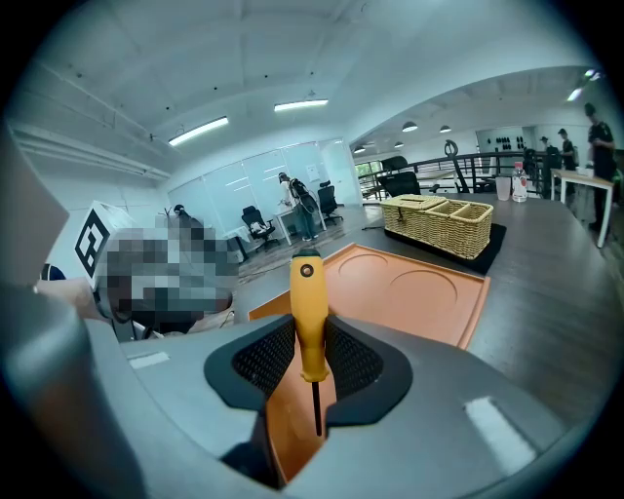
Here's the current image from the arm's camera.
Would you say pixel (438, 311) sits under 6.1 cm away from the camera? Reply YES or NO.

NO

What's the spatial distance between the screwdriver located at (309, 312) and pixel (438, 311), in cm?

My estimate is 13.3 cm.

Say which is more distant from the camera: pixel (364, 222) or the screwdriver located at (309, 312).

Pixel (364, 222) is the more distant one.

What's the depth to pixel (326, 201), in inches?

Maybe 143.2 in.

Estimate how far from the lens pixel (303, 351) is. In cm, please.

Pixel (303, 351) sits about 10.2 cm away.

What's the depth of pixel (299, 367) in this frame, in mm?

Looks like 156 mm.

